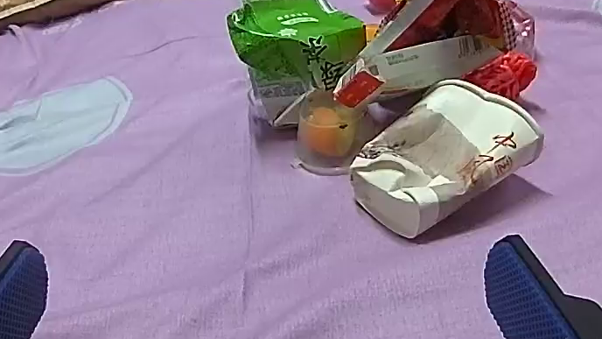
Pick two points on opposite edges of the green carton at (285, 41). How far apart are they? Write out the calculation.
Actual size ≈ 7.0 cm
Edge pixels: (249, 78), (326, 1)
Size in the image = sqrt((326 - 249)^2 + (78 - 1)^2) = 109 px
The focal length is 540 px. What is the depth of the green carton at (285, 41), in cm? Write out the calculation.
Depth = focal length * actual size / size in the image = 540 * 7.0 / 109 = 34.7 cm
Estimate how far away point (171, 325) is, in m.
0.218
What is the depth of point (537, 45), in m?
0.422
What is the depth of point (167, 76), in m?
0.489
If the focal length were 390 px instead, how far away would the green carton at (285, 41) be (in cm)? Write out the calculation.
Depth = focal length * actual size / size in the image = 390 * 7.0 / 109 = 25.0 cm
